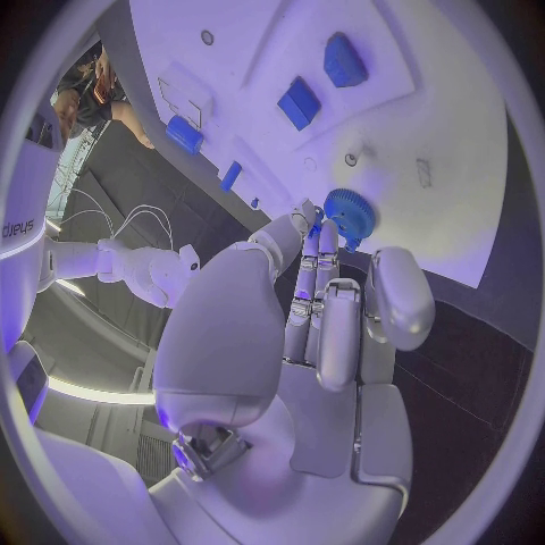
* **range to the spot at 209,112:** 144 mm
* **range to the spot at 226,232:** 1222 mm
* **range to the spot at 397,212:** 110 mm
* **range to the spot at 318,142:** 111 mm
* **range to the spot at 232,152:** 201 mm
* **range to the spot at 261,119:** 122 mm
